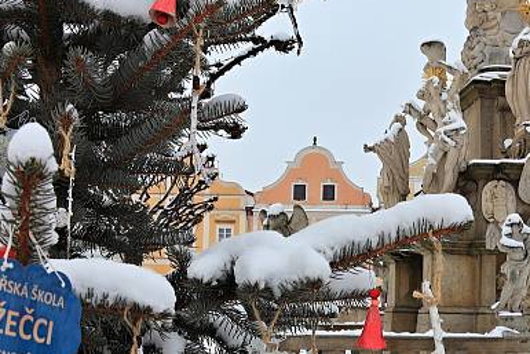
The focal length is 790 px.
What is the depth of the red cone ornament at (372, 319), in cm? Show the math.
Edges: (372, 289), (372, 351)
Physical size ≈ 16.1 cm
Apparent size = 351 - 289 = 62 px
Distance from the camera = focal length · physical size / apparent size = 790 · 16.1 / 62 = 205.1 cm
